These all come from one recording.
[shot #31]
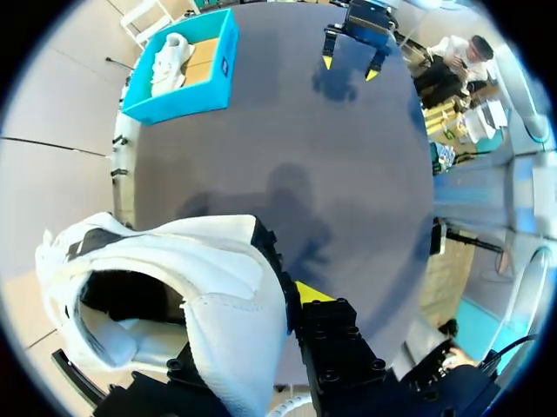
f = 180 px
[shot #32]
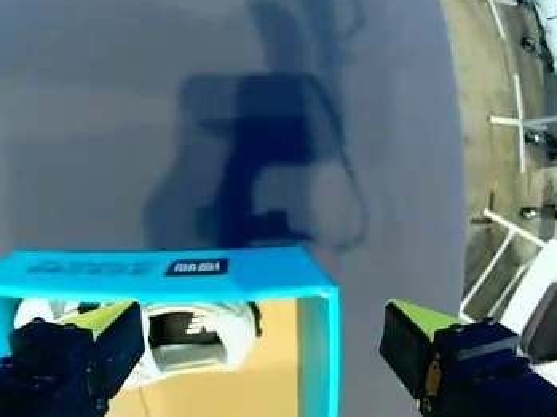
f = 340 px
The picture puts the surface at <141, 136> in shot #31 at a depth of 46 cm.
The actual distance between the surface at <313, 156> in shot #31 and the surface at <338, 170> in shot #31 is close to 7 cm.
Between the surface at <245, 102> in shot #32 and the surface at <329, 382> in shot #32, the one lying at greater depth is the surface at <245, 102> in shot #32.
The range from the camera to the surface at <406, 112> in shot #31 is 42 cm.
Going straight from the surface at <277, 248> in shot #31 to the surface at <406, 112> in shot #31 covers 59 cm.
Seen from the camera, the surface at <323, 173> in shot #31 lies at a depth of 45 cm.
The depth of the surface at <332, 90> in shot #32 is 37 cm.
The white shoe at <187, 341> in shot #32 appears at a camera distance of 32 cm.
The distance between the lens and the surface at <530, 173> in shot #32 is 131 cm.
